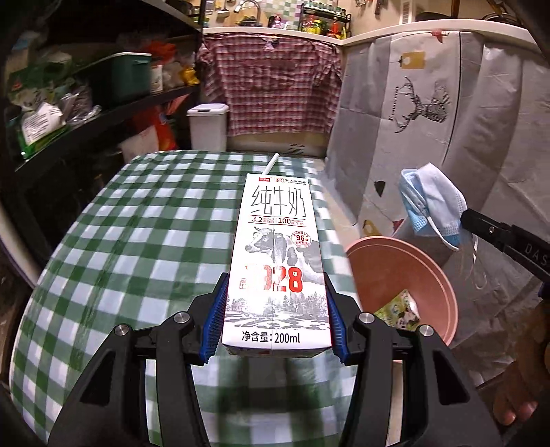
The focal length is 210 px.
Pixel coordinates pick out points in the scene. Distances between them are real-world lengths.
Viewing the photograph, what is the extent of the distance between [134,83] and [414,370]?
2.524 ft

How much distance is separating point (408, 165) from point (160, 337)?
65.0 centimetres

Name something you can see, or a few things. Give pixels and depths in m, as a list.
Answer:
- round pink plastic basin (429, 271): 0.333 m
- small green-printed packet (400, 307): 0.367 m
- green storage box (129, 75): 0.380 m
- mask (431, 209): 0.159 m

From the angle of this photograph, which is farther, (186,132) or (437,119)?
(186,132)

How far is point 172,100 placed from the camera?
730 millimetres

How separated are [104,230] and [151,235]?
0.10 m

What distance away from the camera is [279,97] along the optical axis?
3.484 ft

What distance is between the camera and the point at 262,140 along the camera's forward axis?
4.199 ft

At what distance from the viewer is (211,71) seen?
925mm

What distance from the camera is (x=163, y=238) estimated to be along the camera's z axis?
0.885ft

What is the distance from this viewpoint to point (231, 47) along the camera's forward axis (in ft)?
2.77

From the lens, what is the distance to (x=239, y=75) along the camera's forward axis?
3.131 ft

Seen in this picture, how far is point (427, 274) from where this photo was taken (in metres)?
0.34

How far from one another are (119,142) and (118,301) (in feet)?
1.86

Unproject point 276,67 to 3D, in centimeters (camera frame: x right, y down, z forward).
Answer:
(0.8, -87.6, 94.5)

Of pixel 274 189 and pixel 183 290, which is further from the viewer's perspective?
pixel 183 290

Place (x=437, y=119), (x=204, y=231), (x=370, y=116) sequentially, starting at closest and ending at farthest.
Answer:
1. (x=204, y=231)
2. (x=437, y=119)
3. (x=370, y=116)

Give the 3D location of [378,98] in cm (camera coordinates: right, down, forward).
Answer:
(36.9, -45.0, 59.8)
